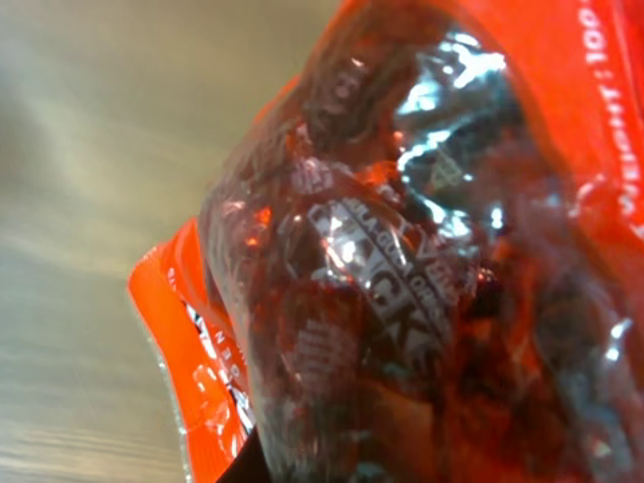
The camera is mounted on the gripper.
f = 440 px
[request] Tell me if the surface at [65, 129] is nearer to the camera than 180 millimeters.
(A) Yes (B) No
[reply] (B) No
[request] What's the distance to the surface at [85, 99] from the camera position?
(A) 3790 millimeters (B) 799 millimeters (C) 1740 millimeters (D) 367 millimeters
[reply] (D) 367 millimeters
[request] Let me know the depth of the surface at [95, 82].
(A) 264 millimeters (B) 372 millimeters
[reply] (B) 372 millimeters
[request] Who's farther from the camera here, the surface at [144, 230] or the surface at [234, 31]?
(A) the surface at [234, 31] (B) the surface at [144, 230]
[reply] (A) the surface at [234, 31]
